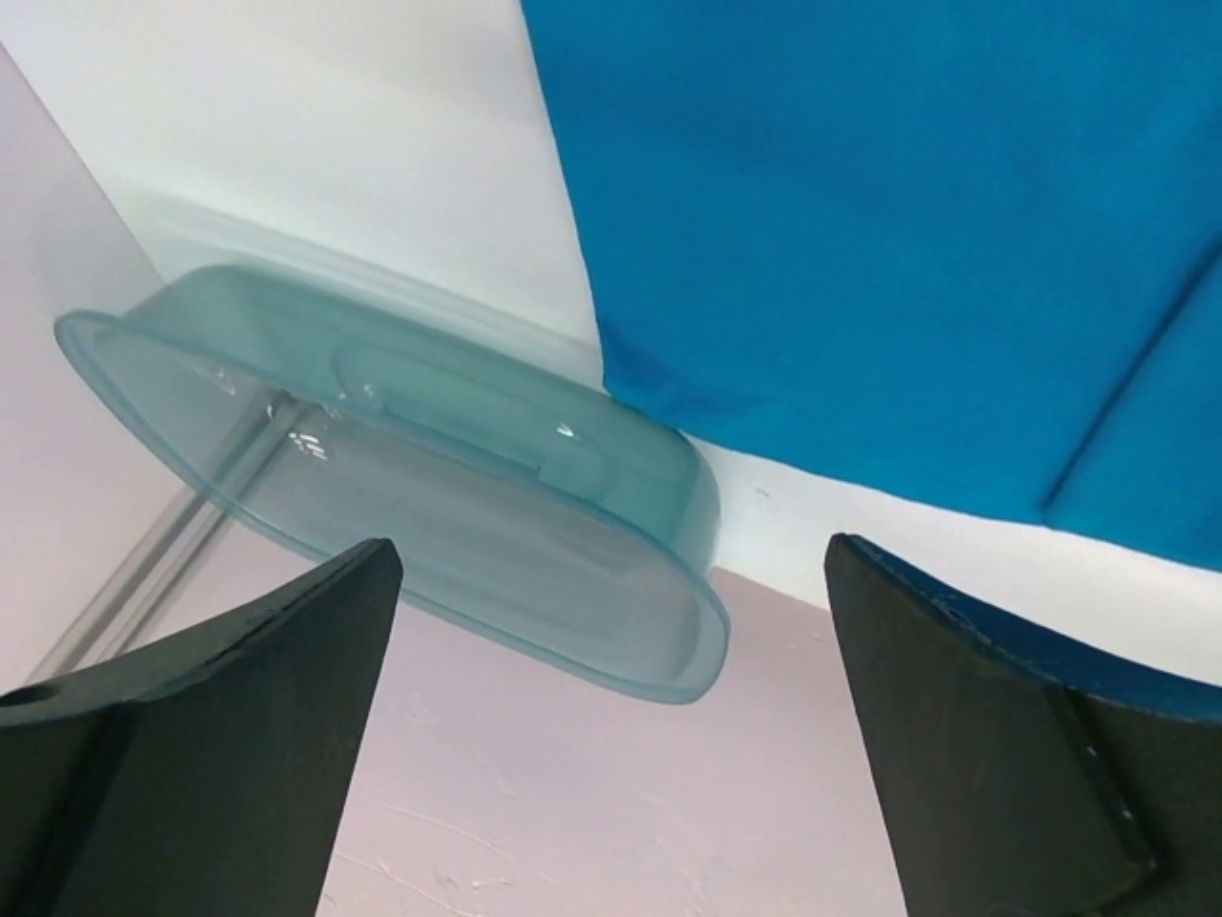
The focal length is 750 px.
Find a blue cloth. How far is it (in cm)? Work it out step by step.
Location: (898, 237)
Edges: (592, 283), (1186, 283)
Size in pixels = 1186 − 592 = 594 px
Real size ≈ 18.5 cm
Depth = focal length × real size ÷ size in pixels = 750 × 18.5 ÷ 594 = 23.4 cm
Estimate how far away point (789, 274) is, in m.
0.246
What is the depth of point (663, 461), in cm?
36.1
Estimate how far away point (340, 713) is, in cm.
11.9
